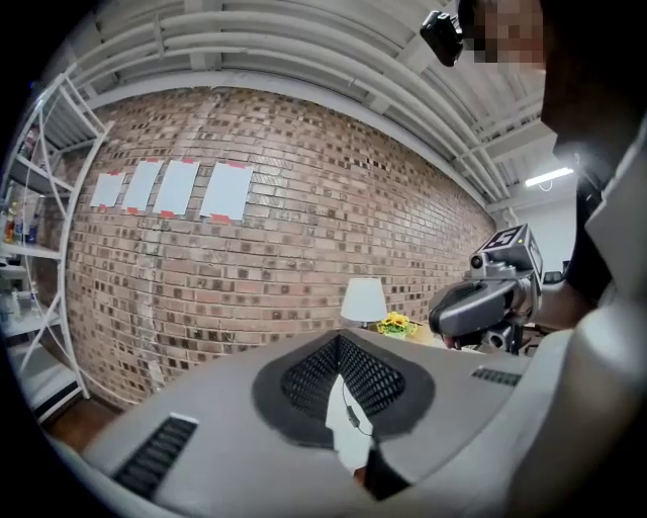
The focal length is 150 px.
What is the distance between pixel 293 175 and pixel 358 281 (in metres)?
0.646

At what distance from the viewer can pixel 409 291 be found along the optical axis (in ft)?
3.285

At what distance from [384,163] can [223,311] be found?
137.9 cm

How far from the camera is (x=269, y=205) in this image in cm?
70.2

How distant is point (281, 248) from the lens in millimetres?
709

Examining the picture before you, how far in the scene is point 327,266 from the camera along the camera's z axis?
78.9cm

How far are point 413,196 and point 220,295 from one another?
4.734 feet

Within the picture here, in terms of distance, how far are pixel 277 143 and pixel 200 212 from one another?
0.566 meters

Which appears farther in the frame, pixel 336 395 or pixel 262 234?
pixel 262 234

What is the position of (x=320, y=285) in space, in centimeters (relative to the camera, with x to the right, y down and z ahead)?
(-6.0, 16.0, 76.6)

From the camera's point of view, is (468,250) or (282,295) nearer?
(282,295)

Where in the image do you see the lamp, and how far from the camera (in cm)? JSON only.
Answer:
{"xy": [363, 301], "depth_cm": 60.0}

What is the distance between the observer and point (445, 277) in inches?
47.16

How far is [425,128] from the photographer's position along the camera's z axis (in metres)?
1.187

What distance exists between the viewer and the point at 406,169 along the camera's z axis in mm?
1138

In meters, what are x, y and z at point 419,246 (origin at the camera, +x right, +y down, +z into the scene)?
(0.660, -0.062, 1.081)

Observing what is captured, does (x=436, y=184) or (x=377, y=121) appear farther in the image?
(x=436, y=184)

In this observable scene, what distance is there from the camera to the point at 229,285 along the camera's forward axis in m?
0.601
